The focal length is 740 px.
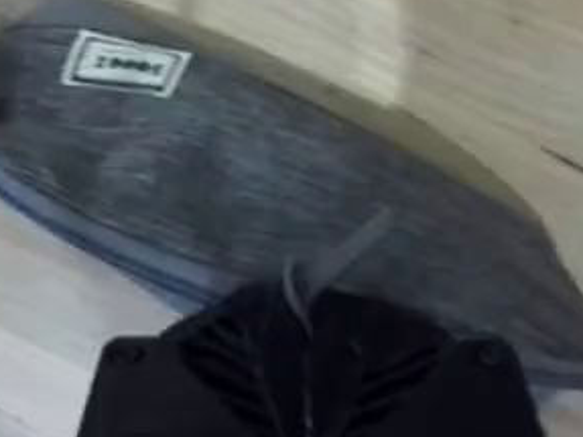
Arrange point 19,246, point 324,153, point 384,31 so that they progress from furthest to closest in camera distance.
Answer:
1. point 19,246
2. point 384,31
3. point 324,153

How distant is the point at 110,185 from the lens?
219 millimetres

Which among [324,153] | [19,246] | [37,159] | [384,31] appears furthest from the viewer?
[19,246]

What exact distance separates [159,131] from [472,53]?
0.111 metres

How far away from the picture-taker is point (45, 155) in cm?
21.5

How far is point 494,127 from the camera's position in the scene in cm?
26.4

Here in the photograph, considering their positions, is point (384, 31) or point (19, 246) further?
point (19, 246)

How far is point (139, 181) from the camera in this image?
0.730ft

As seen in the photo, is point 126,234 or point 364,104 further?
point 364,104

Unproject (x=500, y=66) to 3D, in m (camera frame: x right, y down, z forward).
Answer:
(0.072, -0.052, 0.256)

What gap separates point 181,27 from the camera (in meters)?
0.271

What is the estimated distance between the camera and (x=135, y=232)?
218 mm

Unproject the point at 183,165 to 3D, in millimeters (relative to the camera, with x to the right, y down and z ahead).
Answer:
(-33, -16, 227)

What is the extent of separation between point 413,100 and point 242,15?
6.7cm

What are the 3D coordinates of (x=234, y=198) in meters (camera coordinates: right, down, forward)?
(-0.017, -0.006, 0.225)

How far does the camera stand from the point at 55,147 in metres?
0.218

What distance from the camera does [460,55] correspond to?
0.844 ft

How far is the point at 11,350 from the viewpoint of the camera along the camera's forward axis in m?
0.342

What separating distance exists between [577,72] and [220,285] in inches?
5.57

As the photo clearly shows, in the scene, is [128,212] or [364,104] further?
[364,104]

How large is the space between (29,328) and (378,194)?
188 mm

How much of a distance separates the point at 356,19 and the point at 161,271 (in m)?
0.111

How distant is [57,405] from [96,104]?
0.181 m
